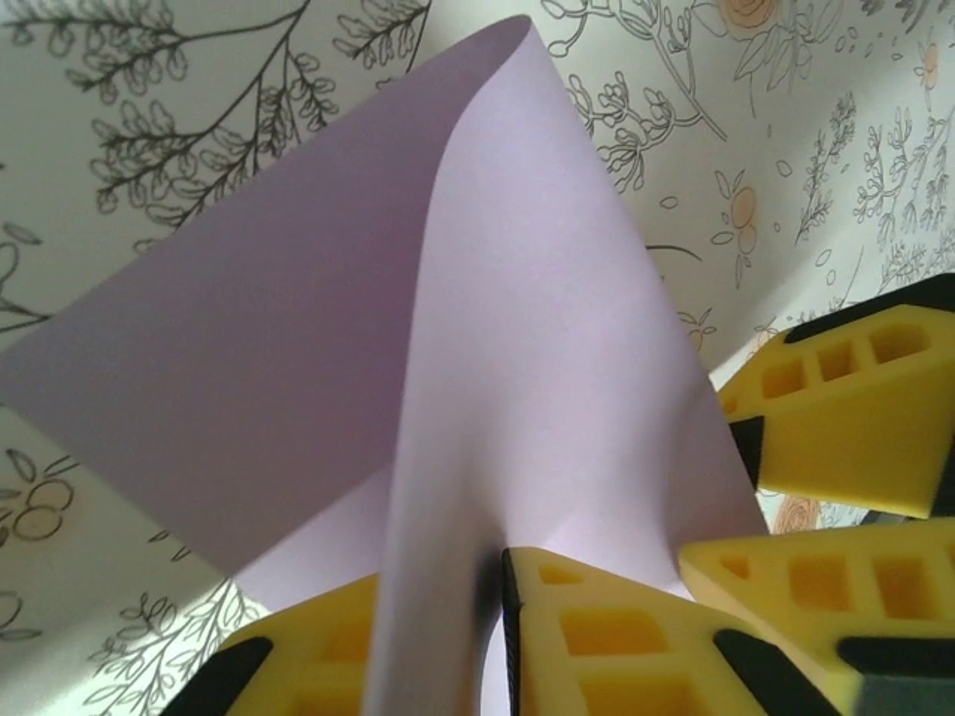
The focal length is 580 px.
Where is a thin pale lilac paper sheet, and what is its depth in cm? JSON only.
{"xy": [475, 316], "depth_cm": 9.4}
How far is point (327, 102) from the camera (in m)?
0.092
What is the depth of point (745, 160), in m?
0.164
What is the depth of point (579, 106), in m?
0.123
